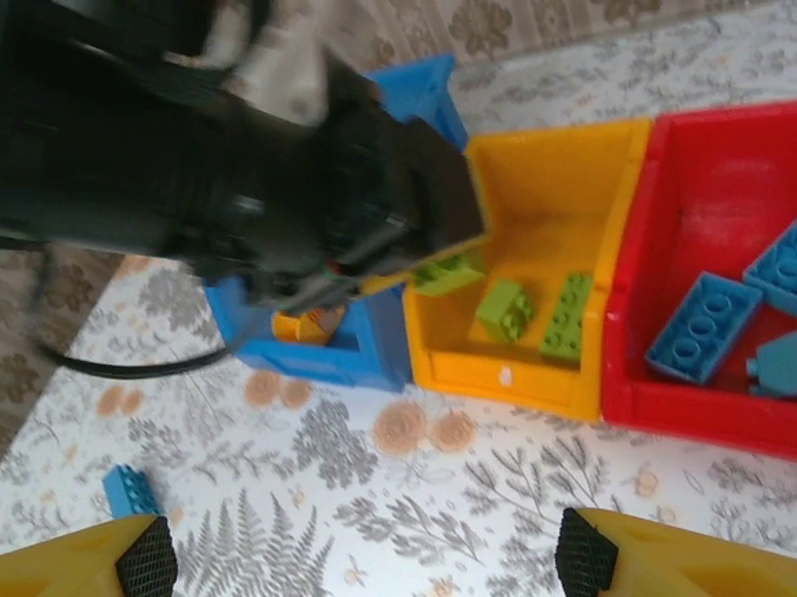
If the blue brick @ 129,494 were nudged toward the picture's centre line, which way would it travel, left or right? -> Right
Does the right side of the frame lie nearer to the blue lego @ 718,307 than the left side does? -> Yes
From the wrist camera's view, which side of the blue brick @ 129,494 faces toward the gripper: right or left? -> Right
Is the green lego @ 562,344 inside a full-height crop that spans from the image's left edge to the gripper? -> No
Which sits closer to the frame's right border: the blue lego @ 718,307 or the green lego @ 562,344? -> The blue lego
